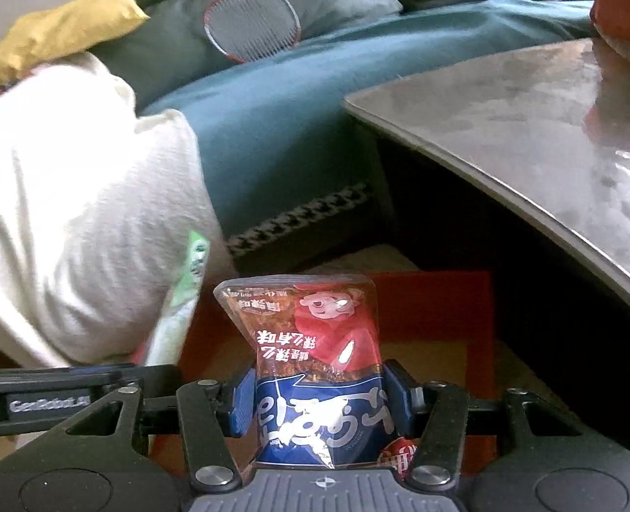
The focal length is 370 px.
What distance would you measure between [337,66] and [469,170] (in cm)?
27.7

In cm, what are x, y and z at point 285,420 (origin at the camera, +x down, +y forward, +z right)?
(5.4, 11.3, -1.0)

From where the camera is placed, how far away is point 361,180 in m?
0.36

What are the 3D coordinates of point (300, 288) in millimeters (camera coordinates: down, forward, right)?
(13, 149, -6)

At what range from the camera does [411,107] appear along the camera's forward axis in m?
0.26

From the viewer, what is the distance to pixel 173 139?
0.37m

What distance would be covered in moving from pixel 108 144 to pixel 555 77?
57.8 centimetres

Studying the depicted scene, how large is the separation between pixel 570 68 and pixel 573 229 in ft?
0.87

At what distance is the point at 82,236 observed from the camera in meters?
0.31

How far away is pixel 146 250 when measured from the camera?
31.4 cm

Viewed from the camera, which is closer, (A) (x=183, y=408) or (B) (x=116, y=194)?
(A) (x=183, y=408)

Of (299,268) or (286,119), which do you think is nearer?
(286,119)

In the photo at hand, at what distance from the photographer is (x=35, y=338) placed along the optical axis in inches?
11.93

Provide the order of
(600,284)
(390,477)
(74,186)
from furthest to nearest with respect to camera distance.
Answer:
1. (74,186)
2. (600,284)
3. (390,477)

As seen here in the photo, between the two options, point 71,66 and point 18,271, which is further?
point 71,66

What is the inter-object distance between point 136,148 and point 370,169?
1.015ft

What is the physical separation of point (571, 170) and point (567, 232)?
0.05m

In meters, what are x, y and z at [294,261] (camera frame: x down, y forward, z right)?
(0.006, 0.380, -0.022)

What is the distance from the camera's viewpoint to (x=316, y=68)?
0.43m

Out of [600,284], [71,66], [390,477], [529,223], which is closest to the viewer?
[390,477]

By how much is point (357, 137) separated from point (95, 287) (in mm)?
290

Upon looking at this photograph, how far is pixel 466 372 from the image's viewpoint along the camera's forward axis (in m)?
0.24

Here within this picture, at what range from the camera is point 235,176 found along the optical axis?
320 millimetres
